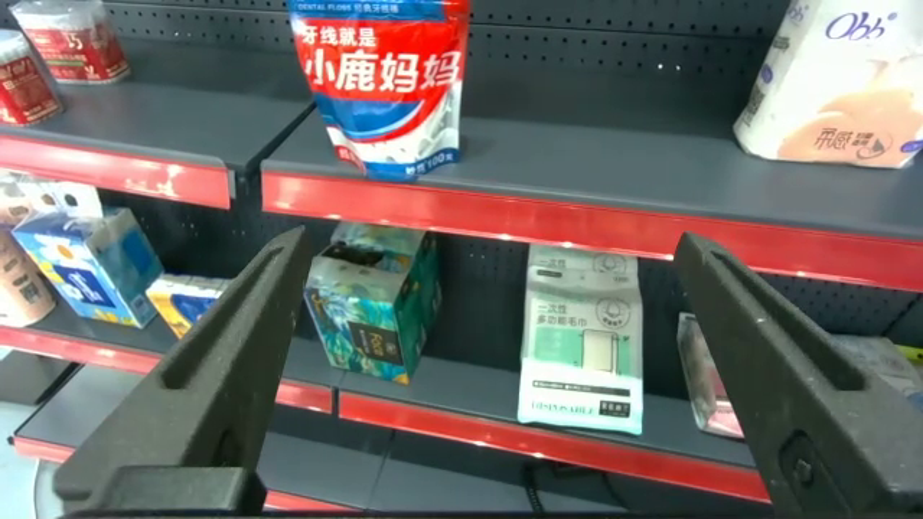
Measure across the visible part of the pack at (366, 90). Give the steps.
True span ≈ 13.4 cm
Edge pixels: (312, 90), (460, 90)
Span in the image = 460 - 312 = 148 px
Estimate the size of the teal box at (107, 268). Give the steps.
True span ≈ 24.6 cm
Edge pixels: (63, 213), (149, 320)
Span in the image = √((149 - 63)² + (320 - 213)²) = 137 px
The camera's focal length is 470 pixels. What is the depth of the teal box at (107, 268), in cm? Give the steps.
Distance from the camera = focal length × true span / span in the image = 470 × 24.6 / 137 = 84.4 cm
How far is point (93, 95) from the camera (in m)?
0.615
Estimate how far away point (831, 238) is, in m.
0.375
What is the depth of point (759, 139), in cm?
45.3
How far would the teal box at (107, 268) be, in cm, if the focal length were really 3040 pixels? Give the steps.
Distance from the camera = focal length × true span / span in the image = 3040 × 24.6 / 137 = 545.9 cm
